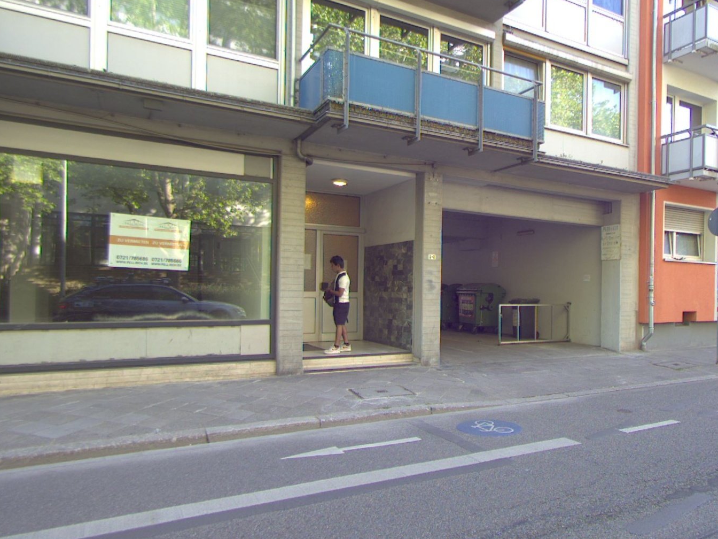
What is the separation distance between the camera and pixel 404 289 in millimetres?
9738

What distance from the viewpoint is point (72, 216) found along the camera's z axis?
18.1 metres

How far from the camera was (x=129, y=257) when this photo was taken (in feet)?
25.1

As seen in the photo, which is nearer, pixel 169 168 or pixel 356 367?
pixel 169 168

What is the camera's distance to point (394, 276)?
10.2 m

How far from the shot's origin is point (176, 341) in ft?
25.8

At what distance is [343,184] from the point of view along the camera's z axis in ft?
36.3

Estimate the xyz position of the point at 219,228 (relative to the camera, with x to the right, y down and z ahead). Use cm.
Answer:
(-320, -90, 1275)

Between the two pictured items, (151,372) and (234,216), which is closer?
(151,372)

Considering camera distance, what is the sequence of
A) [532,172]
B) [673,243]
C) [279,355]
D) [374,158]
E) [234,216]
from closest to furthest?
1. [279,355]
2. [374,158]
3. [532,172]
4. [234,216]
5. [673,243]

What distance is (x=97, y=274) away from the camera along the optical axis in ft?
66.1

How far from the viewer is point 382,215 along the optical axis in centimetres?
1080

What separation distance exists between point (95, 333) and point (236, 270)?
130 inches

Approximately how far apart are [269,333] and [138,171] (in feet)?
9.71

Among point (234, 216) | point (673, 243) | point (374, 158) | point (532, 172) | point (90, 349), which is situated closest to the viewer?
point (90, 349)

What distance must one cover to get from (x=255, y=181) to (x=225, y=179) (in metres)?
0.46

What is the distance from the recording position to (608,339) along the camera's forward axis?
1166 cm

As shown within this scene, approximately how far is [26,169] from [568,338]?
11.3 metres

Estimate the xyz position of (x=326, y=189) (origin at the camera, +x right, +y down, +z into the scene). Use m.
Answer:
(-0.66, -1.63, 11.34)

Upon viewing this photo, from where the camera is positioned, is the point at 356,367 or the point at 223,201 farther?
the point at 223,201

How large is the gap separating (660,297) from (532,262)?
3496 millimetres

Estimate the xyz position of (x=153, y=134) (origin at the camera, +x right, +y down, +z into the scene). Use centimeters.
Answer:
(-282, -180, 775)

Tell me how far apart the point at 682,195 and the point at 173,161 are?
1148cm
